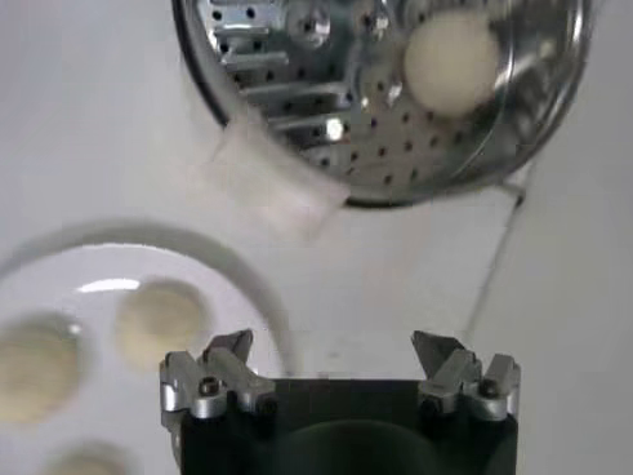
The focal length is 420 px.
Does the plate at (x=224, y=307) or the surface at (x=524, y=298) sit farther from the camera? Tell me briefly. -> The farther one is the surface at (x=524, y=298).
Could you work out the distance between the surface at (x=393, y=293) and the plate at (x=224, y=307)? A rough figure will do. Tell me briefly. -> It's about 19 centimetres.
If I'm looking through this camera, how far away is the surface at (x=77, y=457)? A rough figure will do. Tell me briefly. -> I'd say 38 centimetres.
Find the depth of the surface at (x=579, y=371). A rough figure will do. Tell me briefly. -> It's about 42 centimetres away.
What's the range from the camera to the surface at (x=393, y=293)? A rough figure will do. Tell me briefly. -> Looks like 47 centimetres.
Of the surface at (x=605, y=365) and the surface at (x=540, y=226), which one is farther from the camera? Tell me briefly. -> The surface at (x=540, y=226) sits farther back.
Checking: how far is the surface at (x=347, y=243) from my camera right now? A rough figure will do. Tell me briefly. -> The depth is 46 centimetres.
